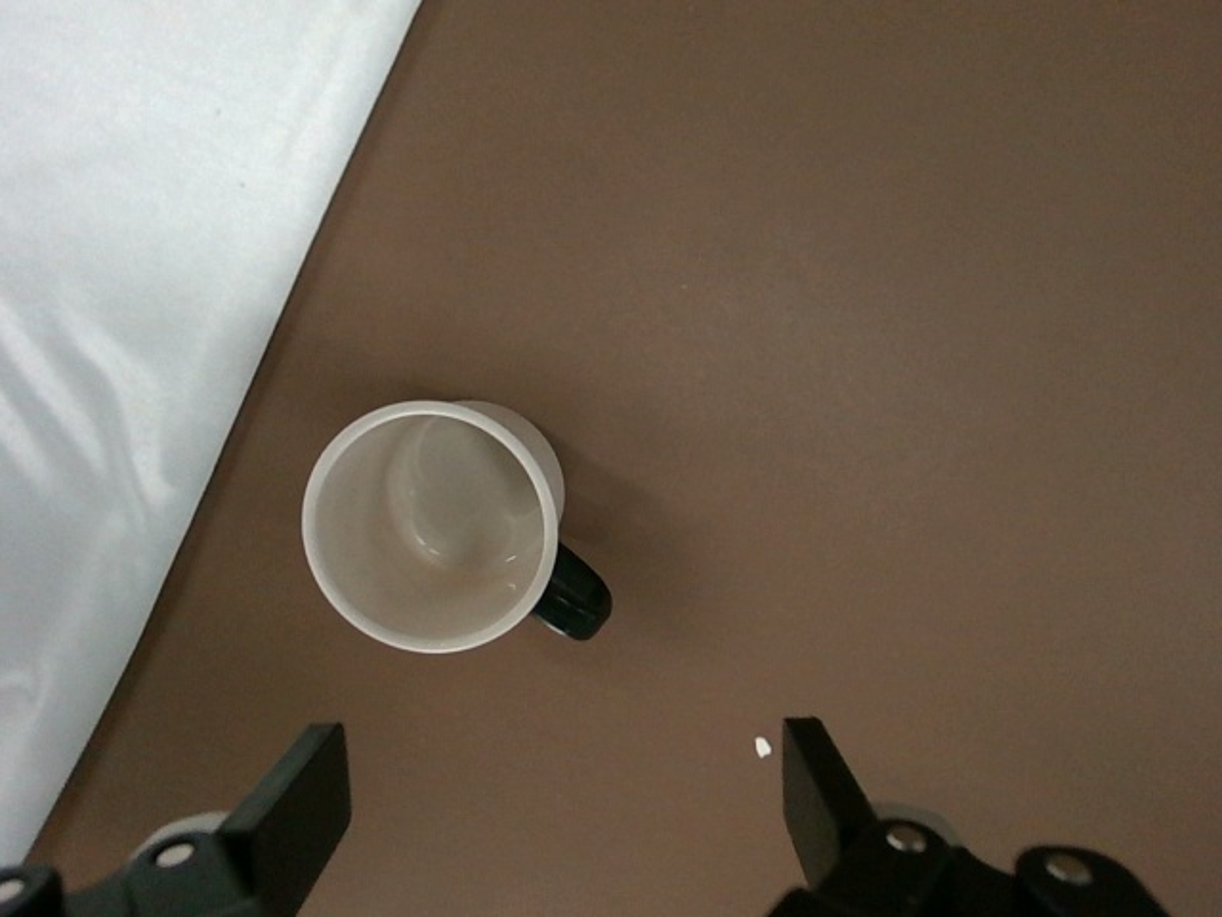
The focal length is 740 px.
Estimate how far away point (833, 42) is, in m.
0.33
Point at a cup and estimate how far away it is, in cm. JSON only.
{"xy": [434, 497], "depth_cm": 35.5}
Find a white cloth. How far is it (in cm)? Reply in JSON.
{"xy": [180, 134], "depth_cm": 33.6}
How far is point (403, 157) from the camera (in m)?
0.34
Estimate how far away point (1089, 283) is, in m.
0.34
